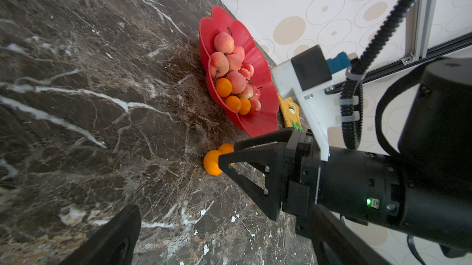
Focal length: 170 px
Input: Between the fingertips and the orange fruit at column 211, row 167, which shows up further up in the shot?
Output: The orange fruit at column 211, row 167.
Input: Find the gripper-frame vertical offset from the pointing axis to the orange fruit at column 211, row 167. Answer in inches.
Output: Down 3.1 inches.
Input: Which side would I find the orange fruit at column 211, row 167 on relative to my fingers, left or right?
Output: Left.
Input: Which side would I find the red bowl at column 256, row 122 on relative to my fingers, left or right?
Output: Right.
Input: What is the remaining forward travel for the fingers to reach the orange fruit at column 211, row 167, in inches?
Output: 4.7 inches.
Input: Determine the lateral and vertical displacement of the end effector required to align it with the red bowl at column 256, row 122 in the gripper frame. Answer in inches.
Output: Right 2.7 inches and down 3.5 inches.
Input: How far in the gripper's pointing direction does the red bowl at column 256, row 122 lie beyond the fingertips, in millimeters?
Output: 256 millimeters.
